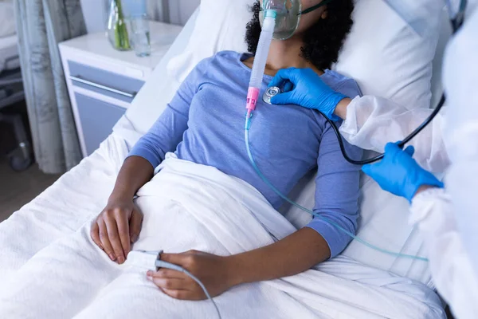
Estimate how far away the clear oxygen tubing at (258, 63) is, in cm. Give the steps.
Opposite edges: (271, 10), (247, 117)
Actual span ≈ 27.1 cm
Span in pixels = √((271 - 247)² + (117 - 10)²) = 110 px
Focal length ≈ 420 px
Distance from the camera = focal length × actual span / span in pixels = 420 × 27.1 / 110 = 103.5 cm
